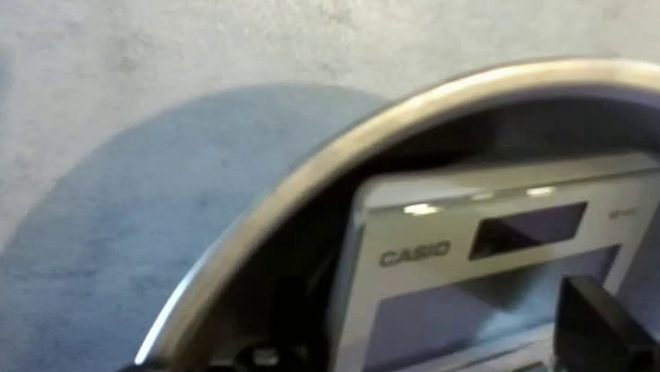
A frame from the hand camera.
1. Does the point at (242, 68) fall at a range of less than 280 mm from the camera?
yes
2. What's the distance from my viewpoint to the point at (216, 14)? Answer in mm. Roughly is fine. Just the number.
181
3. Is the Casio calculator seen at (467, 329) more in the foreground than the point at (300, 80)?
yes
